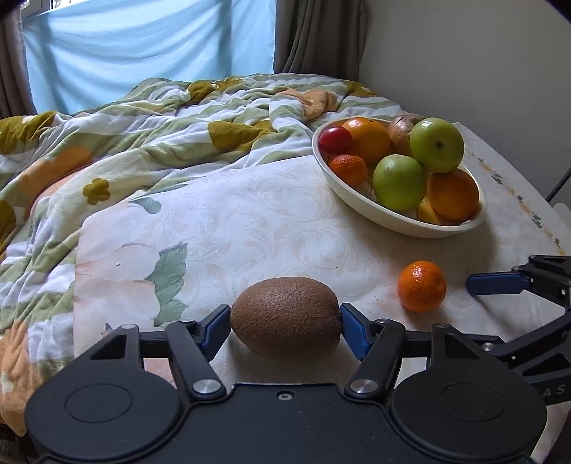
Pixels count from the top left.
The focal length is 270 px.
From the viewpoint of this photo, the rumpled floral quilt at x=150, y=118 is 63.9 cm away.
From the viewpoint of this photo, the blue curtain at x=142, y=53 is 88.1 cm away.
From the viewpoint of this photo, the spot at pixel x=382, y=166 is 21.4 cm away.
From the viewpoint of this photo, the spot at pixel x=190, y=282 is 18.1 cm away.
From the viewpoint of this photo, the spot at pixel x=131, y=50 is 83.8 cm away.
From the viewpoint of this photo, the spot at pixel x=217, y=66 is 111.8 cm away.
